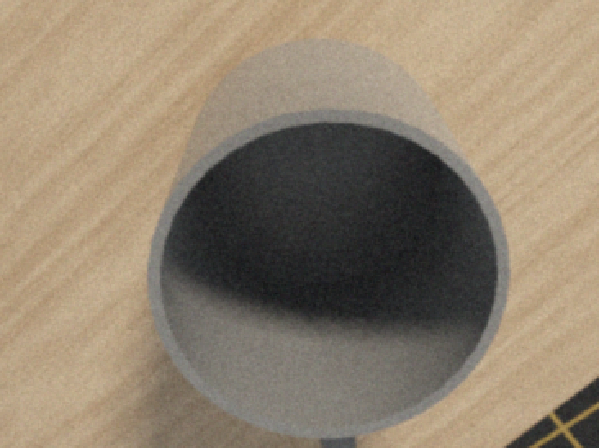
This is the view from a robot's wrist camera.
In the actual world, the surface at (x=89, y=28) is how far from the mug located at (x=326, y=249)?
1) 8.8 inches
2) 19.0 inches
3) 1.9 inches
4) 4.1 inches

4

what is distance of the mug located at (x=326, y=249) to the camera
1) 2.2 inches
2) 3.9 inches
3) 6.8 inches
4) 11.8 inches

4

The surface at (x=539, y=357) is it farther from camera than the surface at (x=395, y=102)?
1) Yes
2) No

1

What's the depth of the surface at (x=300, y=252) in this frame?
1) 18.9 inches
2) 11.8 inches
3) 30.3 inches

2

